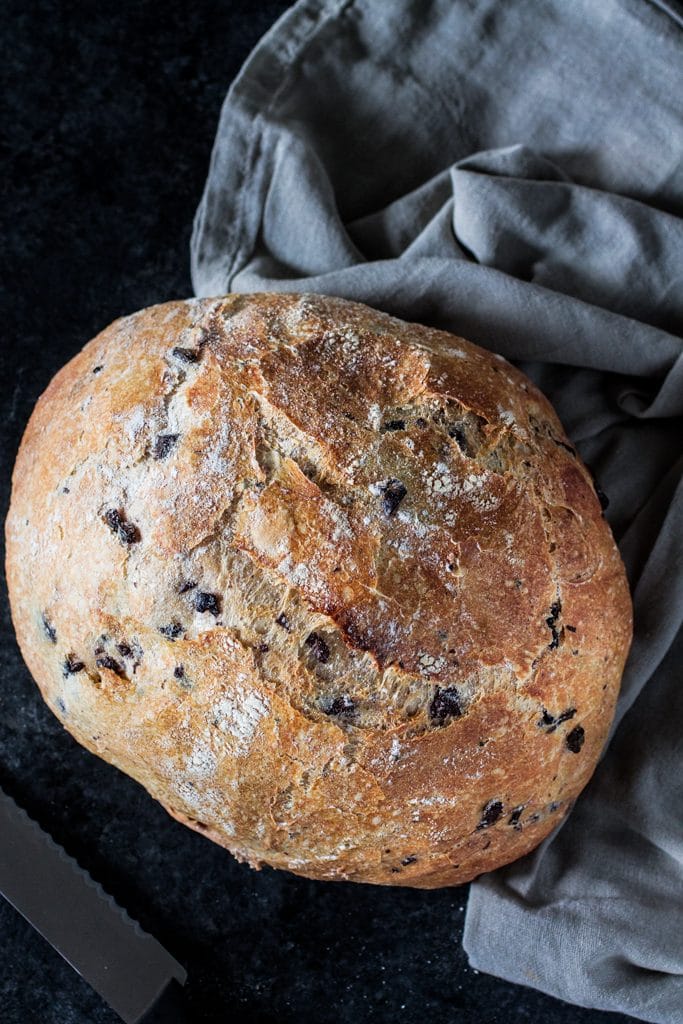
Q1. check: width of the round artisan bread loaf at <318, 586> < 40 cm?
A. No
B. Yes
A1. B

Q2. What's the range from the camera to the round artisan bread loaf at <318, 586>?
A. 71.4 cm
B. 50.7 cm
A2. B

